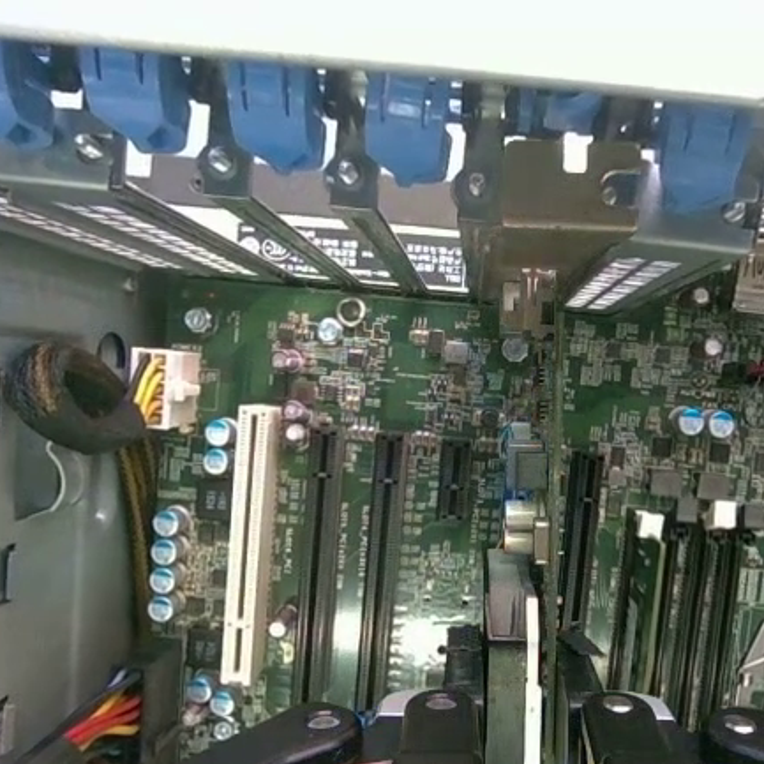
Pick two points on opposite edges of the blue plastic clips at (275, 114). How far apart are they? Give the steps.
Real span ≈ 1.2 cm
Opposite edges: (230, 120), (319, 109)
Span in the image = √((319 − 230)² + (120 − 109)²) = 90 px
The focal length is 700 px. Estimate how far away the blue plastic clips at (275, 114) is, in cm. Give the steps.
Depth = focal length × real span ÷ span in the image = 700 × 1.2 ÷ 90 = 9.3 cm
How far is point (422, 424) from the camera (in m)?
0.220
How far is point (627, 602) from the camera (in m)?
0.222
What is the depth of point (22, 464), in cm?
16.6
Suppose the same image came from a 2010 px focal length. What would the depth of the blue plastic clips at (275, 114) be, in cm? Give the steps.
Depth = focal length × real span ÷ span in the image = 2010 × 1.2 ÷ 90 = 26.8 cm
